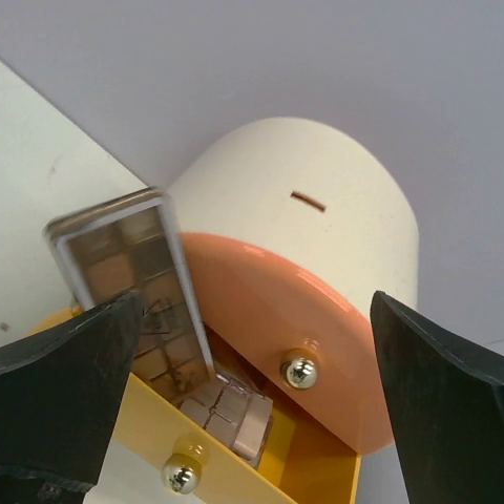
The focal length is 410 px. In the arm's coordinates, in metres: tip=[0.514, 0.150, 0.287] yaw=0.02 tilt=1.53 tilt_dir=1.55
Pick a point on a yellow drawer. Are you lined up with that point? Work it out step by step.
Yellow drawer: at (307, 467)
Where the gripper would land if lowered straight down: (141, 367)
Error right in the picture: about 0.170 m
Error up in the picture: about -0.021 m
Picture right, in the arm's axes = (cos(yaw), sin(yaw)) = (cos(0.02), sin(0.02)) = (1.000, 0.020)
Picture up, in the arm's axes = (-sin(yaw), cos(yaw)) = (-0.020, 1.000)
Move = error right * picture right + error up * picture up = 0.170 * (1.000, 0.020) + (-0.021) * (-0.020, 1.000) = (0.170, -0.018) m
Goal = tip + move = (0.514, 0.150) + (0.170, -0.018) = (0.684, 0.132) m
Length of the move = sqrt(0.170^2 + (-0.018)^2) = 0.171 m
Lined up (within 0.02 m)? 0.171 >= 0.02, so no
